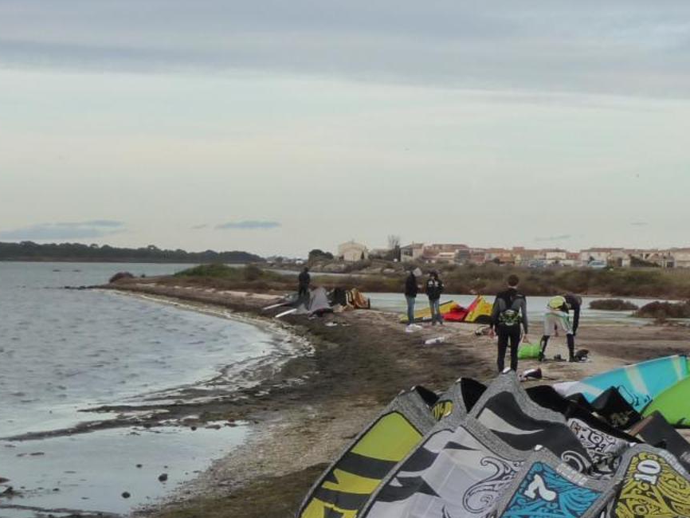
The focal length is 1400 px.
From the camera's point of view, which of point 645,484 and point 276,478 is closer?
point 645,484

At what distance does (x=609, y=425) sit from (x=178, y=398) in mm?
18976

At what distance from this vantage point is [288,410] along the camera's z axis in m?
26.8

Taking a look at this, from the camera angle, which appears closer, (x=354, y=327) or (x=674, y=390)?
(x=674, y=390)

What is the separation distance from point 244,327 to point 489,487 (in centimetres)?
5176

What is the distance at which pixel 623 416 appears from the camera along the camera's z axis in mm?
15986

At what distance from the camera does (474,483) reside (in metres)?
12.2

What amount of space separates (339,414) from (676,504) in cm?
1389

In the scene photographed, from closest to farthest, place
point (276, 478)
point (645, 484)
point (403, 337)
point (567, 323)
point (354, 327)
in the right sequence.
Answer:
1. point (645, 484)
2. point (276, 478)
3. point (567, 323)
4. point (403, 337)
5. point (354, 327)

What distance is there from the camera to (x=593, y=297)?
77.8m

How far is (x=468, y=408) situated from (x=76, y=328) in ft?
176

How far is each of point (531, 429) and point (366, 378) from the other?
19.7 meters

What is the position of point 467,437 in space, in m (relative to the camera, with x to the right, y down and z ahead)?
(1.05, 1.55, 12.14)

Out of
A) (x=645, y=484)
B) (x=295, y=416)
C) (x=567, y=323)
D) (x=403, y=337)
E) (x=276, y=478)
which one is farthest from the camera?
(x=403, y=337)

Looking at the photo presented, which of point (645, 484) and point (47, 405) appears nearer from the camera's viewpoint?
point (645, 484)

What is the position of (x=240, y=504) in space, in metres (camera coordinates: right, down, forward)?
(-1.21, 2.85, 16.06)

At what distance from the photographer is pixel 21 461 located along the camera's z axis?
2072cm

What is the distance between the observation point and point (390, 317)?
5534 cm

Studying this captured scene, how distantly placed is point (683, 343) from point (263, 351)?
1458 cm

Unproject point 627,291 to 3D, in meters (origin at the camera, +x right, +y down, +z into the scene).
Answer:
(15.77, 1.91, 80.98)

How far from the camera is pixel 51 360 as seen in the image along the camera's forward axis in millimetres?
44101

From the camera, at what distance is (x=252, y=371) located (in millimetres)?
37622

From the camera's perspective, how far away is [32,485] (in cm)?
1828
